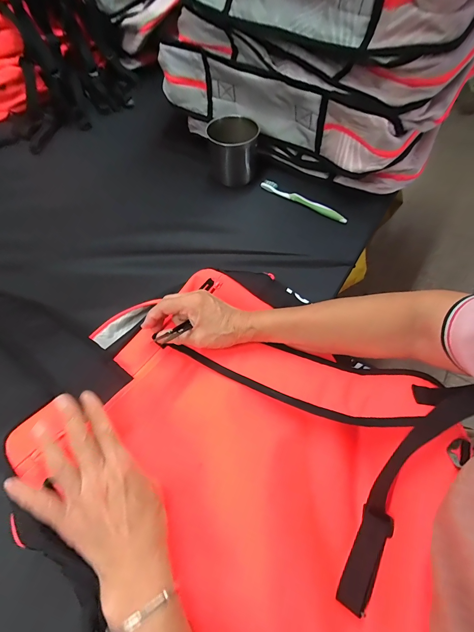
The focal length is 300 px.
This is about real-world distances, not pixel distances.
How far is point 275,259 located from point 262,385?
0.755ft

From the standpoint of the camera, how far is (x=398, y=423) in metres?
0.34

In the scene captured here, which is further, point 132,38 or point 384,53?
point 132,38

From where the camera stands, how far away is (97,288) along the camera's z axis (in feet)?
1.67

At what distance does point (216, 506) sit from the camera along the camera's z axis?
32.8cm

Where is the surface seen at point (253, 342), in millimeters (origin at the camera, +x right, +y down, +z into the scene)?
(23, 36, 407)

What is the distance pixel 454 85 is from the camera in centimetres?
46.1

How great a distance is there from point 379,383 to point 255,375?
154 mm

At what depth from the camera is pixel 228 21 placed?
51.4 cm

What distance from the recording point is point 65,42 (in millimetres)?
724

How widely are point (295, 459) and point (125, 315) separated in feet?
1.01

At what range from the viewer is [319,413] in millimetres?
353

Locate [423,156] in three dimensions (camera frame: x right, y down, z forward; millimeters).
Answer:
(348, -297, 556)

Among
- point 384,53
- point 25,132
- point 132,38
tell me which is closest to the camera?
point 384,53

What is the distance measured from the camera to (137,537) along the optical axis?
249mm

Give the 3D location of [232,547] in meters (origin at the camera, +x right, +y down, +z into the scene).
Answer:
(-0.005, 0.238, 0.307)

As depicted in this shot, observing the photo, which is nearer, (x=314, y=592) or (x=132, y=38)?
(x=314, y=592)

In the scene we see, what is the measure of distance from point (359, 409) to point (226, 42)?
2.201ft

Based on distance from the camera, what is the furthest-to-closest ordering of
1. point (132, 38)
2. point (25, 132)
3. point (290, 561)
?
point (132, 38)
point (25, 132)
point (290, 561)

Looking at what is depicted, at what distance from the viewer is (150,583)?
0.23m

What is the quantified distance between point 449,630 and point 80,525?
0.933 feet

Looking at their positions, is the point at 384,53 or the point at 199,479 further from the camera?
the point at 384,53

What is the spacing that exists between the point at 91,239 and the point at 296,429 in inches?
19.41
